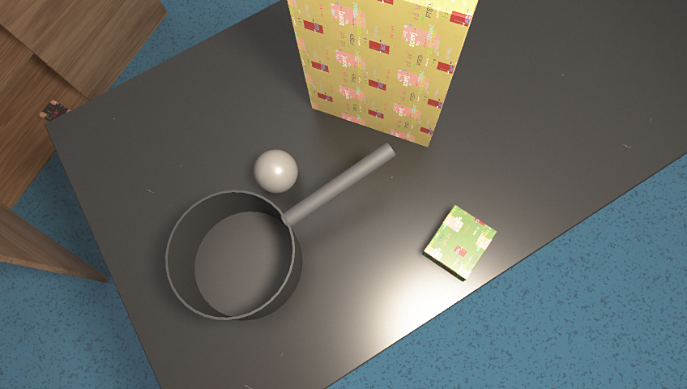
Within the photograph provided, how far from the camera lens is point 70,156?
0.745 m

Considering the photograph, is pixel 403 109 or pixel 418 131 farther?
pixel 418 131

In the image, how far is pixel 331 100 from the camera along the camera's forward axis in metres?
0.695

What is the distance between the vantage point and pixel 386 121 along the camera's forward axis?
27.18 inches

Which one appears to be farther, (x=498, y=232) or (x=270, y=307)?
(x=498, y=232)

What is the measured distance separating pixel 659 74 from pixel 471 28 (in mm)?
312

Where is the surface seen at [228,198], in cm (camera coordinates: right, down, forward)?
(-16.0, 0.5, 63.2)

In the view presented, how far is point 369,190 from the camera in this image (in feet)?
2.309

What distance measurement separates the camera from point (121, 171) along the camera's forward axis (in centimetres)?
73.2

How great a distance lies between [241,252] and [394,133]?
301 millimetres

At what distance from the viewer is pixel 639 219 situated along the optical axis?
4.540 ft

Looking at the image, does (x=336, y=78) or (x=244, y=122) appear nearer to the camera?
(x=336, y=78)

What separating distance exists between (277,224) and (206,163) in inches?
6.26

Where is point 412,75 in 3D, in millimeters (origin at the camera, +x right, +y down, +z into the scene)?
(85, -145, 552)

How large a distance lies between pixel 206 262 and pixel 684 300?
53.67 inches

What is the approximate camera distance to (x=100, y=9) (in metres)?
1.421

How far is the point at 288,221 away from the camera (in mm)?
598
